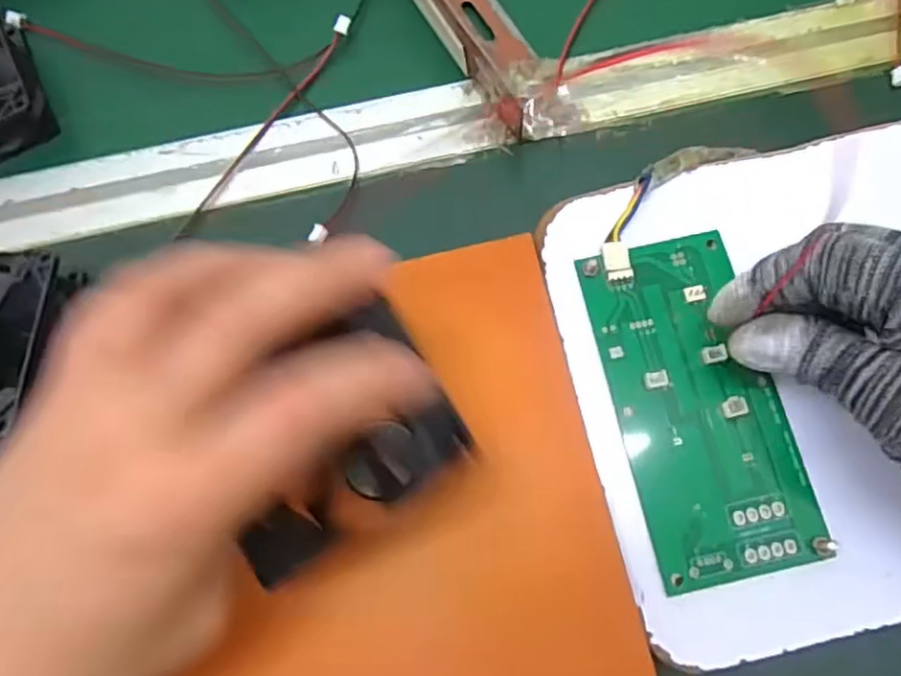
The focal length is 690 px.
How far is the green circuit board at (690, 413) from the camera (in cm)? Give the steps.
Opposite edges: (655, 242), (752, 577)
Physical size ≈ 14.0 cm
Size in the image = √((752 - 655)² + (577 - 242)²) = 349 px
Depth = focal length × physical size / size in the image = 690 × 14.0 / 349 = 27.7 cm
